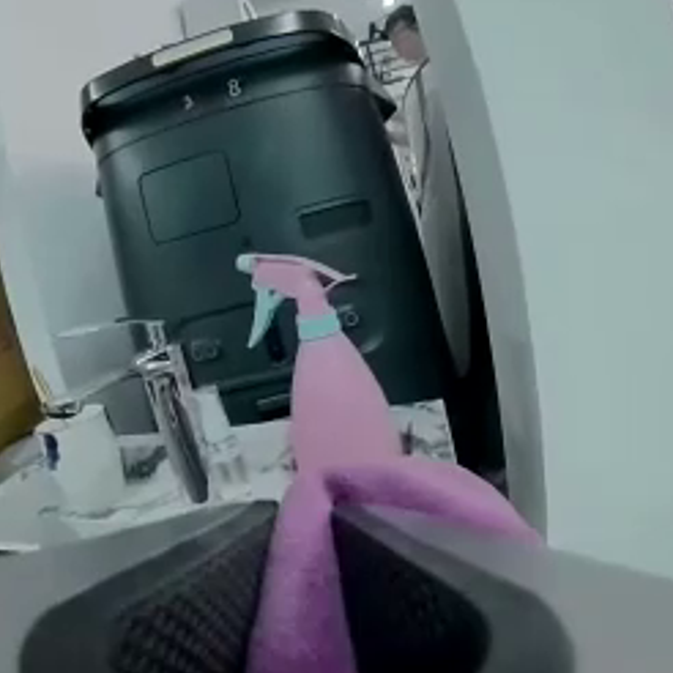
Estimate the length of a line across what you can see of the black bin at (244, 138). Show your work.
Physical span ≈ 51.4 cm
Edges: (115, 260), (406, 195)
Apparent span = √((406 - 115)² + (260 - 195)²) = 298 px
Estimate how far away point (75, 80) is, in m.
0.90
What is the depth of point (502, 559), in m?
0.07
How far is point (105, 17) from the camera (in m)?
1.05
